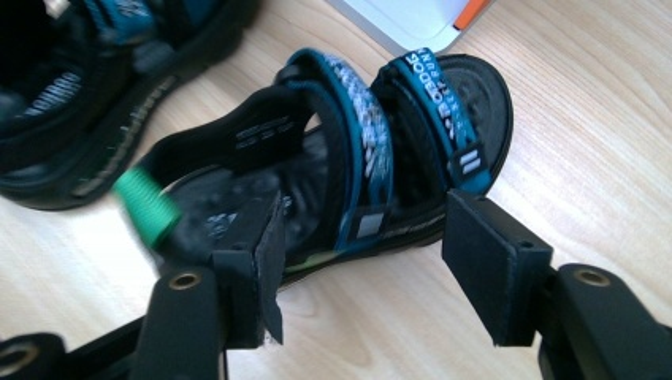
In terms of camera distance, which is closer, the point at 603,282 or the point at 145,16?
the point at 603,282

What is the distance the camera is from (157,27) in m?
0.171

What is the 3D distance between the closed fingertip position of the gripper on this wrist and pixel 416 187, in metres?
0.062

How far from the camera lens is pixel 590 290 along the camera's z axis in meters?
0.061

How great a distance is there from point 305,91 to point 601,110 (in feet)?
0.618

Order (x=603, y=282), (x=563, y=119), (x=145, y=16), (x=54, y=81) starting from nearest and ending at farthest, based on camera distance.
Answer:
(x=603, y=282) → (x=145, y=16) → (x=54, y=81) → (x=563, y=119)

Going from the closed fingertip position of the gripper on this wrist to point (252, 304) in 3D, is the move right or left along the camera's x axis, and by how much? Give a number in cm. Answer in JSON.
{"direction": "left", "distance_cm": 2.6}

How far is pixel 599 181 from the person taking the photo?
0.645ft

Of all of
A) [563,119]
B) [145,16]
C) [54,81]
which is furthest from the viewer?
[563,119]

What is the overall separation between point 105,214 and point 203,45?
4.26 inches

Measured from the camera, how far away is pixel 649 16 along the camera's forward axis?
0.710ft

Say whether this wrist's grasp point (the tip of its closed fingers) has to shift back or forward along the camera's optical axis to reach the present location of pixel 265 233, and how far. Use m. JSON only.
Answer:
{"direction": "back", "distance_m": 0.033}

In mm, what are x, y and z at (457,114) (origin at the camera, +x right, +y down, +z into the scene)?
(56, -34, 157)

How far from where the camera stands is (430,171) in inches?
6.37

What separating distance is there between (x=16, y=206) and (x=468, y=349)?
0.843 ft

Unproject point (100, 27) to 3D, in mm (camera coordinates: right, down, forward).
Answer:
(-95, -66, 138)

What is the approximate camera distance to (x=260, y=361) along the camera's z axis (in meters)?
0.176

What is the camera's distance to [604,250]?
0.621ft

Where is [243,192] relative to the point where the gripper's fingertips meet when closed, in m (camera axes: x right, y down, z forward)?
(-0.050, -0.005, 0.041)

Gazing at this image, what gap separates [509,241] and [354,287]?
0.401 feet

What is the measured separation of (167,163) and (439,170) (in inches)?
4.51

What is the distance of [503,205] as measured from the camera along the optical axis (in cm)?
19.3

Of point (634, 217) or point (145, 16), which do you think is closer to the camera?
point (145, 16)

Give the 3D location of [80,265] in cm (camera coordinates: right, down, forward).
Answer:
(-13.7, 4.1, 18.4)

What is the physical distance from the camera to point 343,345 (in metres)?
0.178

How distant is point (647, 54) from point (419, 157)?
174 millimetres
